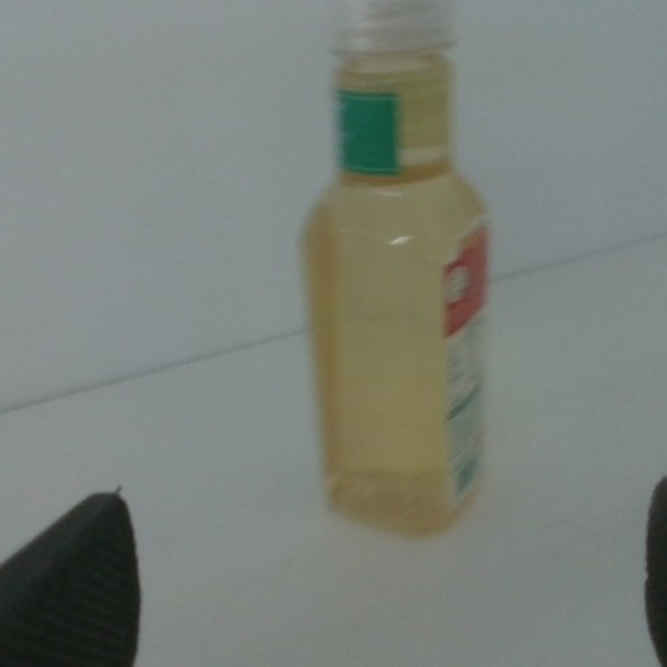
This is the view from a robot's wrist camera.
(1) Is the bottle still farther away than 8 centimetres along the line the tool tip is pointing? True or false?
Solution: true
(2) Need the left-right offset of the bottle wrt the fingertips. Report lengths in centimeters.
Solution: right by 1 centimetre
